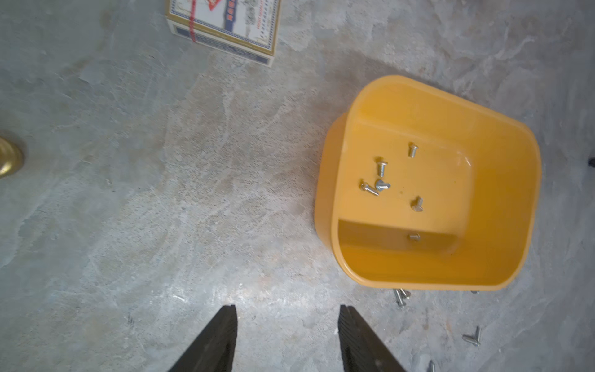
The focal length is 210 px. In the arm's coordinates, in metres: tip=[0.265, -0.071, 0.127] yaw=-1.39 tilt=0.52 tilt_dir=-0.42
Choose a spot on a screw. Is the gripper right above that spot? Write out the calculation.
Screw: pixel (364, 186)
Where the gripper would land: (253, 244)
Gap right in the image ~ 0.120 m
Gap up in the image ~ 0.052 m
Image right, in the arm's axes = (cos(yaw), sin(yaw)) = (cos(-1.39), sin(-1.39)) = (0.180, -0.984)
Image up, in the arm's axes = (-sin(yaw), cos(yaw)) = (0.984, 0.180)
Move = gap right * image right + gap up * image up = 0.120 * (0.180, -0.984) + 0.052 * (0.984, 0.180) = (0.073, -0.109) m
Target = tip + move = (0.265, -0.071) + (0.073, -0.109) = (0.338, -0.180) m
Distance to move = sqrt(0.073**2 + (-0.109)**2) = 0.131 m
Lined up (within 0.02 m)? 0.131 >= 0.02, so no
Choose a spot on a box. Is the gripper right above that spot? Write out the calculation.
Box: pixel (236, 26)
Where the gripper would land: (253, 244)
Gap right in the image ~ -0.015 m
Gap up in the image ~ 0.178 m
Image right, in the arm's axes = (cos(yaw), sin(yaw)) = (cos(-1.39), sin(-1.39)) = (0.180, -0.984)
Image up, in the arm's axes = (-sin(yaw), cos(yaw)) = (0.984, 0.180)
Move = gap right * image right + gap up * image up = -0.015 * (0.180, -0.984) + 0.178 * (0.984, 0.180) = (0.172, 0.047) m
Target = tip + move = (0.265, -0.071) + (0.172, 0.047) = (0.437, -0.024) m
Distance to move = sqrt(0.172**2 + 0.047**2) = 0.178 m
Lined up (within 0.02 m)? 0.178 >= 0.02, so no
